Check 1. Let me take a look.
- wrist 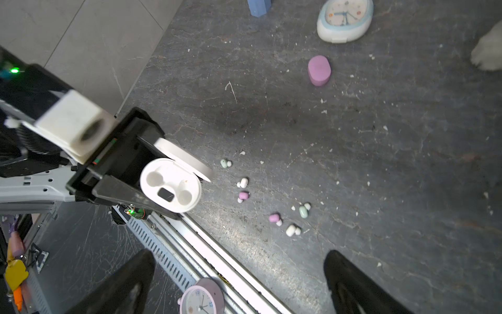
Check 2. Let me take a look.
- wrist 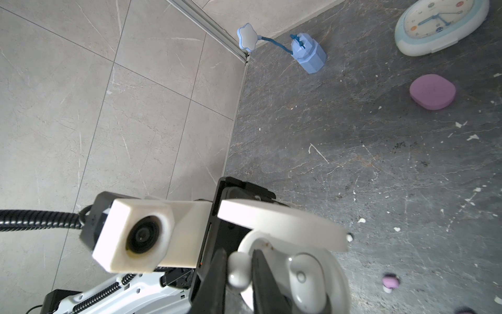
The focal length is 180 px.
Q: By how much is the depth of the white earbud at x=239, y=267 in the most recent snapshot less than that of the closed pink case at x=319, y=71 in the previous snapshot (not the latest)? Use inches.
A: 11.6
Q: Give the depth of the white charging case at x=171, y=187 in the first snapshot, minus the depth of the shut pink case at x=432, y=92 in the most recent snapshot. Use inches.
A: -4.6
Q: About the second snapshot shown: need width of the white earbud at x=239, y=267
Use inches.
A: 0.4
